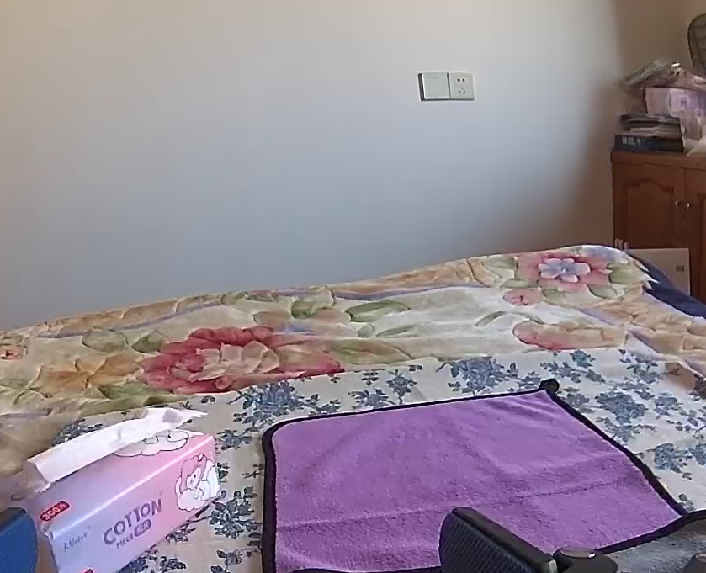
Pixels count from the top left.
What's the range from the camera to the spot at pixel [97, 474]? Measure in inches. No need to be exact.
The camera is 14 in from the spot at pixel [97, 474].
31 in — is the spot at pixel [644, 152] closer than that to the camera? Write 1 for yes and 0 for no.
0
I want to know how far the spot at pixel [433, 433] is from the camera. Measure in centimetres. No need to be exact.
52 cm, roughly.
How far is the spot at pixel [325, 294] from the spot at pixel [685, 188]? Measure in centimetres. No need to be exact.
Somewhere around 120 cm.
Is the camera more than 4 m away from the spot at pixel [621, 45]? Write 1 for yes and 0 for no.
0
